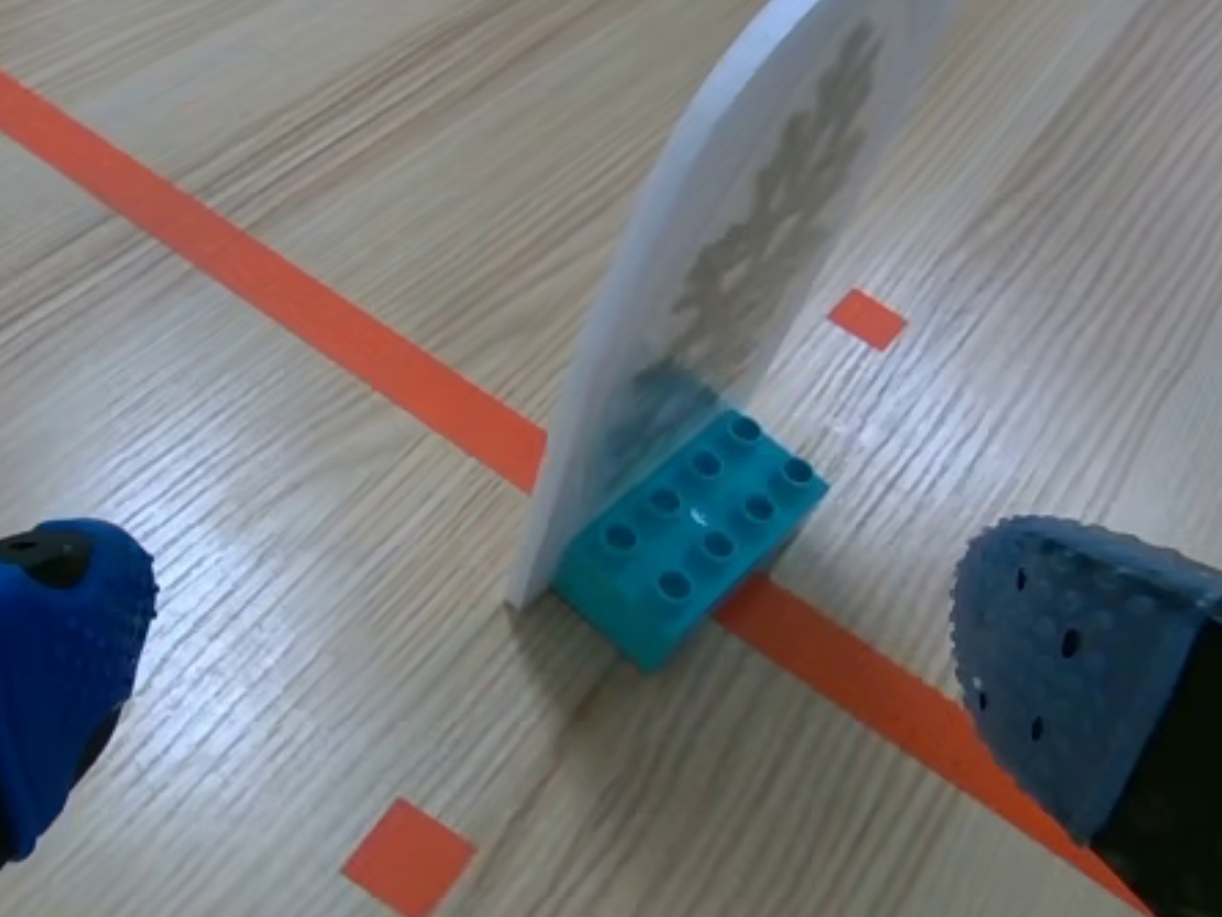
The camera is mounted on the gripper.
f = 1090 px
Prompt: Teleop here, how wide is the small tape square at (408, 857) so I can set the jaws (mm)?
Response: 19 millimetres.

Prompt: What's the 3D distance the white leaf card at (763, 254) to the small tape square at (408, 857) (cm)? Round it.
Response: 14 centimetres.

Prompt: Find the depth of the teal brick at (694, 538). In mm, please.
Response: 248 millimetres.

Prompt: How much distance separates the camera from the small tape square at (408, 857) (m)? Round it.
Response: 0.22 metres.

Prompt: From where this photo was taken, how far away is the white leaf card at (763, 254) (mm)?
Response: 202 millimetres.

